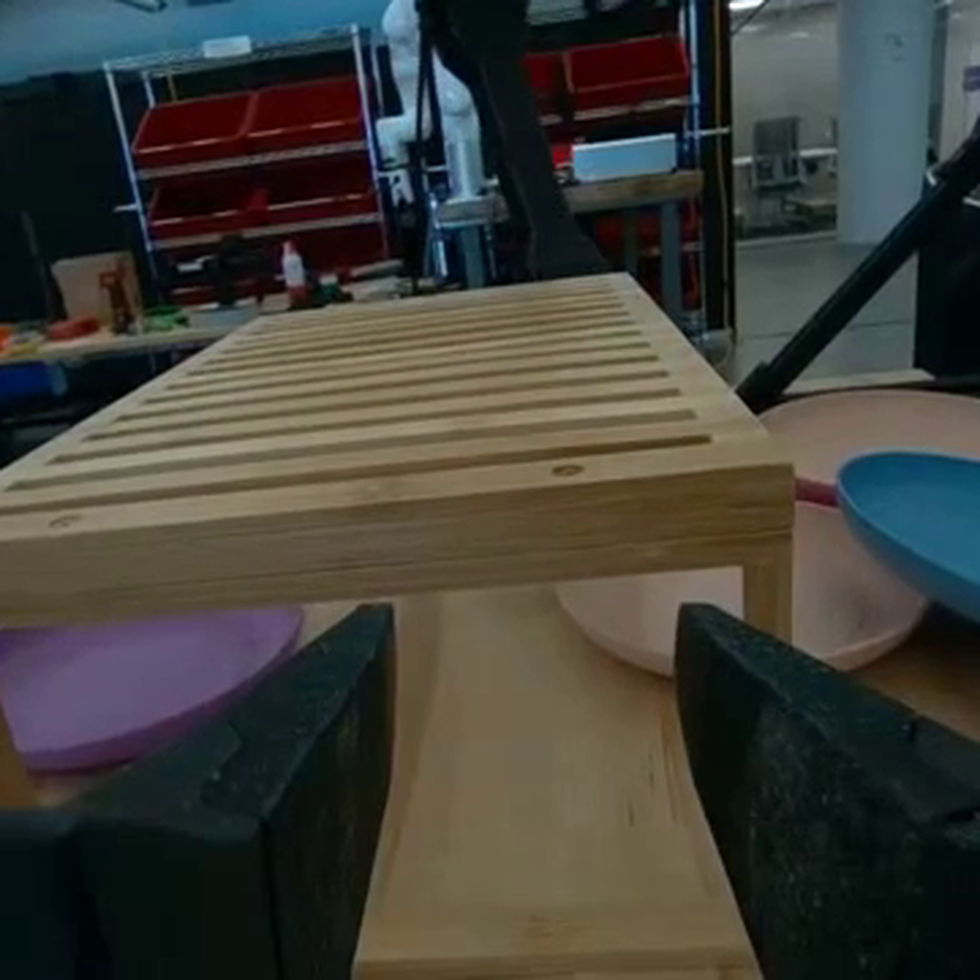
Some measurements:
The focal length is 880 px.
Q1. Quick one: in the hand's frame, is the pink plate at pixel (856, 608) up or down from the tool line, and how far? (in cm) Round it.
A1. 17 cm down

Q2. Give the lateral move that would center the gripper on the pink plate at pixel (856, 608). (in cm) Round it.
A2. 20 cm to the right

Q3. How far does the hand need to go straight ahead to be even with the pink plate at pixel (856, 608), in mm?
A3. 339 mm

